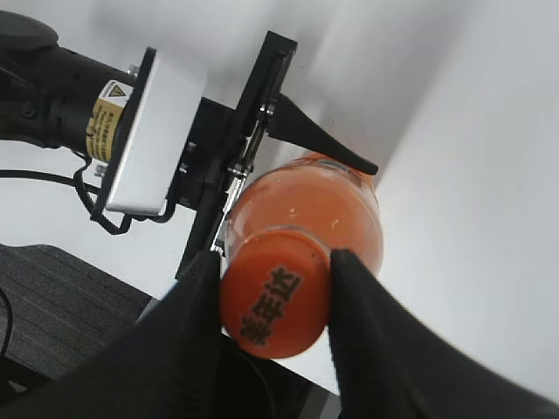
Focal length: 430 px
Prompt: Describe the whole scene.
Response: An orange bottle with Chinese characters on its cap is seen from the cap end, over a plain white or light grey surface. A black and white robot gripper reaches in from the left beside the bottle, while blurry dark fingers at the bottom edge sit on either side of the cap. Dark, textured material and a black cable are visible at the lower left.

Prompt: I'm trying to tell which is farther from the camera, the cap at (272, 305) or the surface at (209, 202).
Response: surface at (209, 202)

Prompt: I wonder if the surface at (247, 277) is further away from the camera than the surface at (89, 202). True or false?
Response: false

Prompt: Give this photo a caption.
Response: Two robot grippers work on an orange bottle above a pale surface.

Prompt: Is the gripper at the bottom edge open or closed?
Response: It is partly open, with its dark fingers apart on either side of the bottle's cap.

